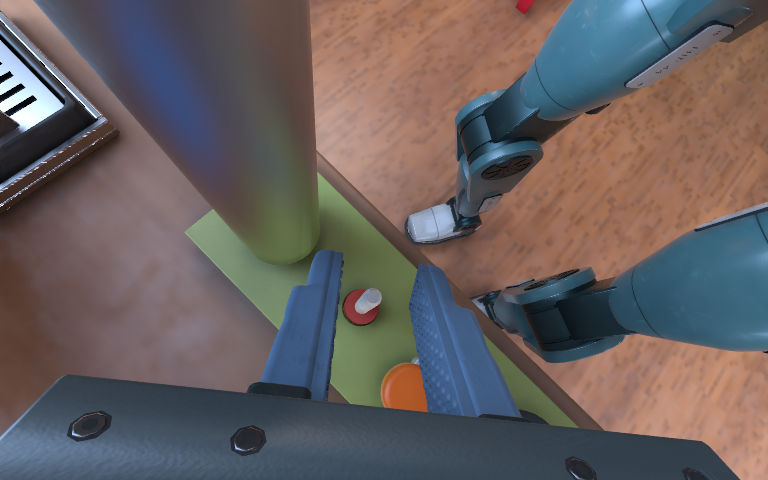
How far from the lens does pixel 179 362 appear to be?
0.214 meters

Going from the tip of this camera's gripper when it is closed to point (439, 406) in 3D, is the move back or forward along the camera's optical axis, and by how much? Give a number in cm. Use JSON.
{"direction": "back", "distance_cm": 5.4}

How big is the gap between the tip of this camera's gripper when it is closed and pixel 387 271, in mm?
73

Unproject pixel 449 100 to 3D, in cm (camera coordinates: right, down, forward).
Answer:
(19.6, -41.7, 114.0)

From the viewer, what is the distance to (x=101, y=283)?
0.219 metres

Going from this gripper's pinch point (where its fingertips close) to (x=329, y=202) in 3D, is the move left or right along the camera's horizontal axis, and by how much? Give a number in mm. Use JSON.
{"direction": "left", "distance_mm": 30}

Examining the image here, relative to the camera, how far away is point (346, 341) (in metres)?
0.211

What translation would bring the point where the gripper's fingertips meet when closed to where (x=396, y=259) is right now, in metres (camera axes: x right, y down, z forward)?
(0.010, -0.004, 0.075)

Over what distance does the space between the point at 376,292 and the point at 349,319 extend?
5.5 cm

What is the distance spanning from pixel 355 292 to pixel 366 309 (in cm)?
3.3

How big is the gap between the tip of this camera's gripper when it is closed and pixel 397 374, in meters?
0.060

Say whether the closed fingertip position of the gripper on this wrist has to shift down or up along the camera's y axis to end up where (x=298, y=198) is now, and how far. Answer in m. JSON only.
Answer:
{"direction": "up", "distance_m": 0.030}

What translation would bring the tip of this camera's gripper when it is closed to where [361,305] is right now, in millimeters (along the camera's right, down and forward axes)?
(-8, 15, 26)

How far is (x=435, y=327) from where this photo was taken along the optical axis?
4.45 inches

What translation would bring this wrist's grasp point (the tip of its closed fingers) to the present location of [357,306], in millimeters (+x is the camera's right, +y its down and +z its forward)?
(-11, 18, 42)

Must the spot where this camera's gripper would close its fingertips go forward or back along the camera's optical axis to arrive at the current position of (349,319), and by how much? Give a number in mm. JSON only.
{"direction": "forward", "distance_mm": 58}

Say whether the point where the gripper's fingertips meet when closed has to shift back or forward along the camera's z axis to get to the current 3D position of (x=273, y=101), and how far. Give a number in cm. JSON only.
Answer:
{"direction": "back", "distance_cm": 7.5}

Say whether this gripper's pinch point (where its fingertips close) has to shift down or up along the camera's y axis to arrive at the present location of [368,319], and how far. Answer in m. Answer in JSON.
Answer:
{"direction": "down", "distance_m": 0.028}

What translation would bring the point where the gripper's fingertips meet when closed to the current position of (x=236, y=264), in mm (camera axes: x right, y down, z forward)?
(-80, -2, 61)
